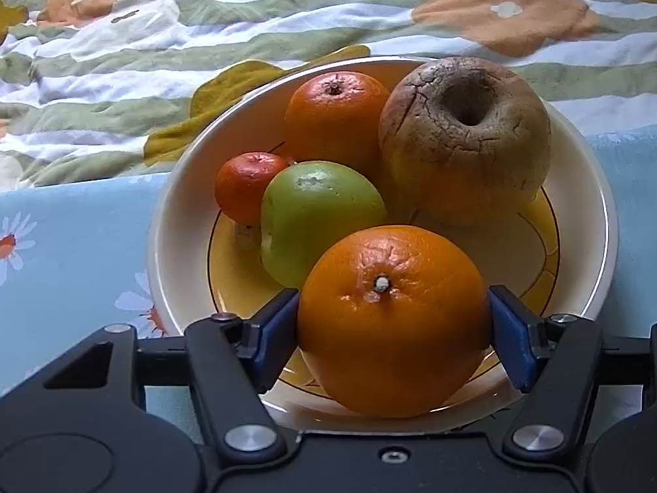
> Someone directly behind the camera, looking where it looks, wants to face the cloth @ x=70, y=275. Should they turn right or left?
left
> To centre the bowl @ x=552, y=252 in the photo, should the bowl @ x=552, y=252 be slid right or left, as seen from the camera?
left
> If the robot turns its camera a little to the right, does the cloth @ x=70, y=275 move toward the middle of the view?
no
